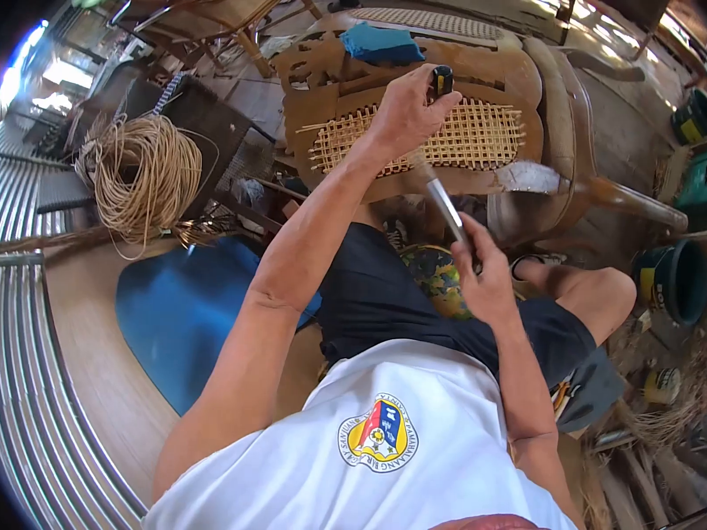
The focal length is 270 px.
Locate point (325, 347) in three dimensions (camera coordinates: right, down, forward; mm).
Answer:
(-58, 166, 532)

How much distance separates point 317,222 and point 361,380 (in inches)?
7.69

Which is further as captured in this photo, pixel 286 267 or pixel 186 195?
pixel 186 195

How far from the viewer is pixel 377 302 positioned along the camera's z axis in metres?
0.48

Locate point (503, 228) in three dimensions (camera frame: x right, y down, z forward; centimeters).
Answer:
(38.8, -9.9, 62.6)

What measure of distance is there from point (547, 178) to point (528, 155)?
0.190 ft

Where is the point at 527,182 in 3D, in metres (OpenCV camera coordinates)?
(0.301, -0.151, 0.392)

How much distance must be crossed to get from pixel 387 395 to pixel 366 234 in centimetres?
33.5

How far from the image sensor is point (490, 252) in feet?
0.98

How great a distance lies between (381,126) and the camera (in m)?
0.28

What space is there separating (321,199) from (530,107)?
41.0 cm

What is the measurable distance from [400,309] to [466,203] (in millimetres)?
566

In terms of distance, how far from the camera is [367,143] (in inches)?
11.17

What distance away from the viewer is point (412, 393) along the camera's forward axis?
26.0cm

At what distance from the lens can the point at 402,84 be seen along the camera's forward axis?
9.99 inches

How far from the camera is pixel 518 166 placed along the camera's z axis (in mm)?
383

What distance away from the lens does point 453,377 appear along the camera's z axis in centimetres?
30.5

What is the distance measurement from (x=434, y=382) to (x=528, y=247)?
2.131 feet

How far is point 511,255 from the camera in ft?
2.42

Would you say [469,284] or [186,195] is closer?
[469,284]
